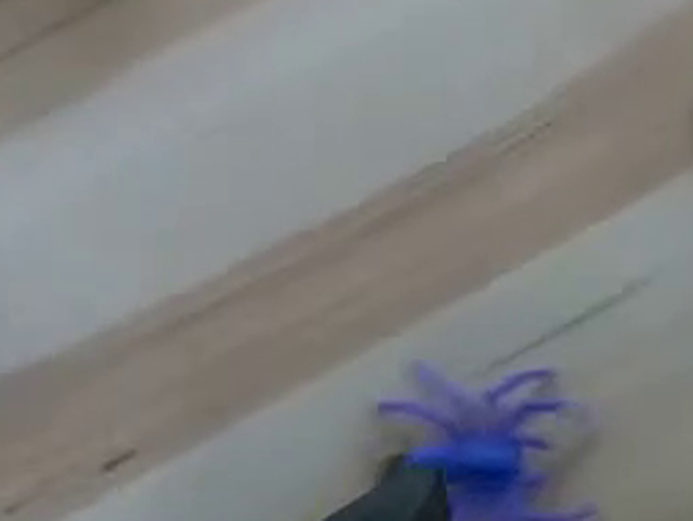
**How far off is the point at column 56, row 322 from whoever took this picture in cm?**
14.3 centimeters

**Any idea how far the purple spider at column 488, row 448 is from the point at column 56, row 322 in cm?**
6.7 centimeters

**Distance, the point at column 234, row 483 to the point at column 532, row 281 in cm?**
5.2 centimeters

**depth from camera for the purple spider at column 488, row 448
[cm]**
12.1 centimeters

**Tell me how far into the scene the point at column 330, row 86 sits, measured from the camera. [cm]**
14.2 centimeters

**In this picture, how far from the camera is the point at column 351, row 267 in cm?**
13.4 centimeters

**camera to the point at column 625, row 423 distance pls
[cm]**
11.9 centimeters

